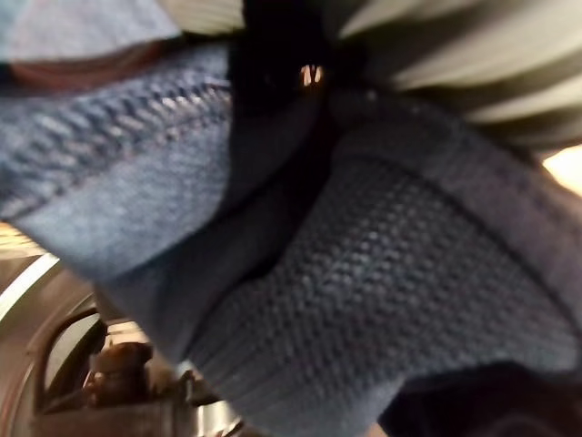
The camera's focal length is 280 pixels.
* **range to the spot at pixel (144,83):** 54 millimetres
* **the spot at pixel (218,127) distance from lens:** 63 millimetres
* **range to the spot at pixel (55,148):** 50 millimetres
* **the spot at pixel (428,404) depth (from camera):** 67 millimetres
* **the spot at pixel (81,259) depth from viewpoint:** 61 millimetres
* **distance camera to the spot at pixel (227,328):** 61 millimetres
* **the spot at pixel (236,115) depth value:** 64 millimetres
